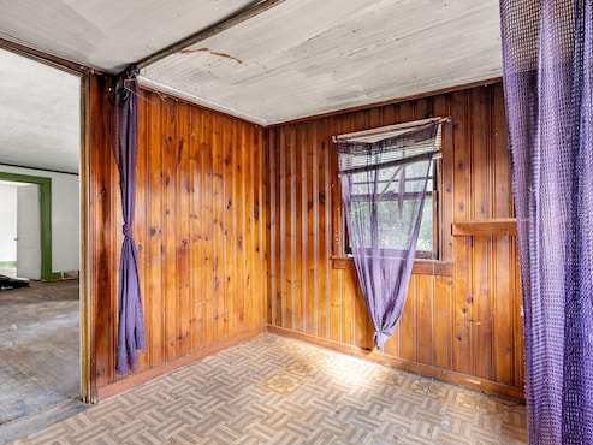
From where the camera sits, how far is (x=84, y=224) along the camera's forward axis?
2.39m

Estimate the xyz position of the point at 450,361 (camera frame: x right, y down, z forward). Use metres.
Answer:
(1.30, 1.17, 2.85)

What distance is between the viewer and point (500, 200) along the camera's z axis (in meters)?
2.61

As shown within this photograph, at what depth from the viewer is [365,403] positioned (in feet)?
8.18

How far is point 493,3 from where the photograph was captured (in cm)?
171

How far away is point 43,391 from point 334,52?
11.0ft

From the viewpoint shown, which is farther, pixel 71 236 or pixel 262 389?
pixel 71 236

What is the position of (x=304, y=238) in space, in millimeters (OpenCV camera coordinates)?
(85, 177, 3654)

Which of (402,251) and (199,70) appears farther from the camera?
(402,251)

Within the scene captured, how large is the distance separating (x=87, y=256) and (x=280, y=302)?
2.11m

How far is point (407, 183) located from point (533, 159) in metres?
1.94

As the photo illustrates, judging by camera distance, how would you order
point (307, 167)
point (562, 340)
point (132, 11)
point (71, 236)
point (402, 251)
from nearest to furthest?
point (562, 340), point (132, 11), point (402, 251), point (307, 167), point (71, 236)

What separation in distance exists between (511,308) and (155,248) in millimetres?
2921

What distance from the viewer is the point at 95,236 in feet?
7.91

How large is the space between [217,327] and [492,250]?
8.63ft

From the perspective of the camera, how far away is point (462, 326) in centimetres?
280

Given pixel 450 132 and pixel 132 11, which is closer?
pixel 132 11

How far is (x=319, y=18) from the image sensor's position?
1.80m

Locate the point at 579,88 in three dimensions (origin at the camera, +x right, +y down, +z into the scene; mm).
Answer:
(741, -353, 885)

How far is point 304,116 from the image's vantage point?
3557 mm

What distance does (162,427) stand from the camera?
7.07ft

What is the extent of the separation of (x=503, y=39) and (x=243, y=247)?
310 cm

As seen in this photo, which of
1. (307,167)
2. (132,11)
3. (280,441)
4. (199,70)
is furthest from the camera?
(307,167)
